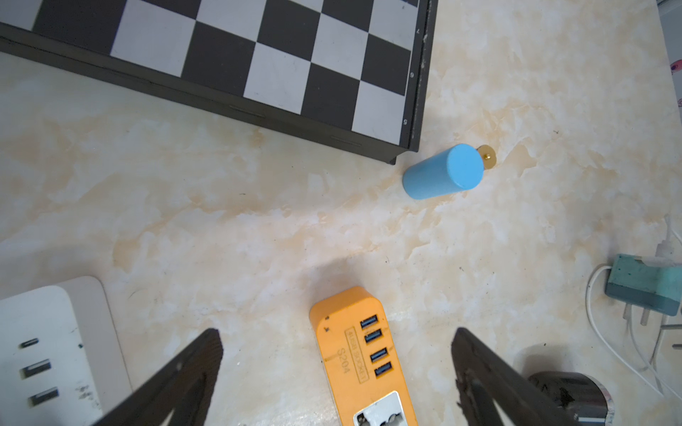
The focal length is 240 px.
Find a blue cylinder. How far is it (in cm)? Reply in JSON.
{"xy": [451, 172], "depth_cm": 15.5}
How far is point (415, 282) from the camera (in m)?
0.206
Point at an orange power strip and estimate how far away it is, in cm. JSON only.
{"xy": [349, 321], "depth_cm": 15.9}
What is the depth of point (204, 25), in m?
0.146
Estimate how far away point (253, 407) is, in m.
0.168
